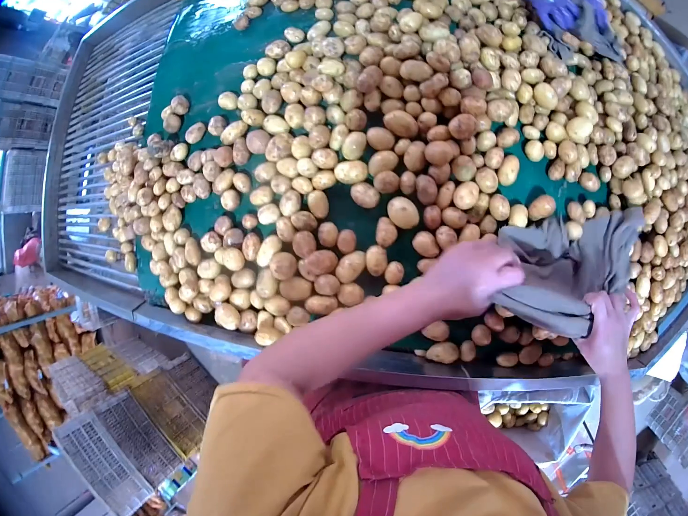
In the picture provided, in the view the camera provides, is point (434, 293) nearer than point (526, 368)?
Yes

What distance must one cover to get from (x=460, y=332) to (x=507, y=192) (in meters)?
0.256

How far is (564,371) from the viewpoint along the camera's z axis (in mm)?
400

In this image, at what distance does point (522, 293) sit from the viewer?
304 mm

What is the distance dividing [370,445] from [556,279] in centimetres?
41.0

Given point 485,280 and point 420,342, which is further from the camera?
point 420,342

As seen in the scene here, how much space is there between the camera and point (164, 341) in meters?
1.801

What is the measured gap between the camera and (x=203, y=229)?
1.791 ft

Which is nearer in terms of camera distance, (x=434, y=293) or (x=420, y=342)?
(x=434, y=293)

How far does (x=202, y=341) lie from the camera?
0.482 metres

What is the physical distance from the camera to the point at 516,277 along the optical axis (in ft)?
0.992

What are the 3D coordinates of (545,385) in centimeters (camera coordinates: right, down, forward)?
(35.8, 23.2, 38.5)

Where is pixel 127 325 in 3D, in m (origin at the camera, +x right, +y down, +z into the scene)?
(-2.000, 0.611, 2.026)

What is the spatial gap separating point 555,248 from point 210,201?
2.128ft

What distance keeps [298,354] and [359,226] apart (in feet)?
0.856

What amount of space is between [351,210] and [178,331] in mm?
411

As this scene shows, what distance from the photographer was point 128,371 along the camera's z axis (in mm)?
1501

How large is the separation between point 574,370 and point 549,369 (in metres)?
0.069

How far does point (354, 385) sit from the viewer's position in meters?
0.488

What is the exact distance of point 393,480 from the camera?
0.168 meters

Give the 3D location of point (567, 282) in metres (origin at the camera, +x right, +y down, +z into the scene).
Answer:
(0.390, 0.044, 0.390)
